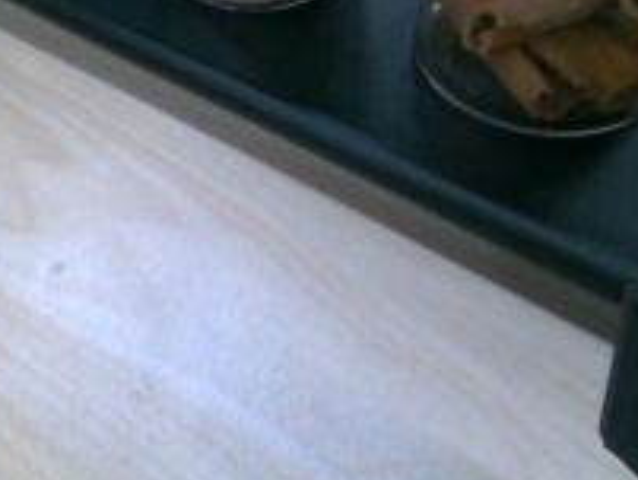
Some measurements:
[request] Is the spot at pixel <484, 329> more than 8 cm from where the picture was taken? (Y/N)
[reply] Y
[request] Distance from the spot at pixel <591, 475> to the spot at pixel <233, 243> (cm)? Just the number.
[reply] 8.8
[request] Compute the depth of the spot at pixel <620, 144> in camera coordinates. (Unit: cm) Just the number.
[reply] 17.0
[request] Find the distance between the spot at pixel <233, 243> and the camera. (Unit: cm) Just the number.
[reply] 16.4
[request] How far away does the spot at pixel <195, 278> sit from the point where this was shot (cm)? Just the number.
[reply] 15.8
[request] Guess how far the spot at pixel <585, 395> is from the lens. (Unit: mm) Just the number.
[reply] 145
